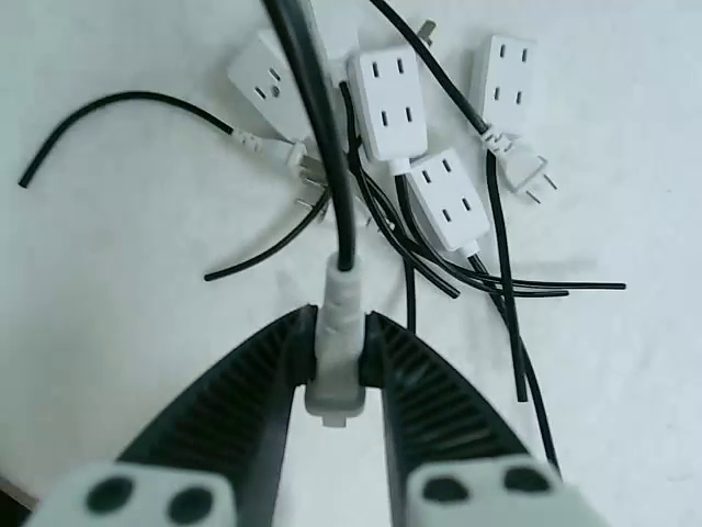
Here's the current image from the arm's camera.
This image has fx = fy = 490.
The range from the camera to the surface at [649, 56] is 286 millimetres.
The distance from the camera to the surface at [153, 343] is 245 millimetres.
The distance separating the surface at [72, 244] and the surface at [649, 56] is roughly 329 millimetres.
The surface at [72, 244] is at a depth of 242 millimetres.
The actual distance between the surface at [153, 343] and the surface at [541, 222] is close to 214 millimetres.
Relative to the camera, the surface at [541, 222] sits at a depth of 275 millimetres.
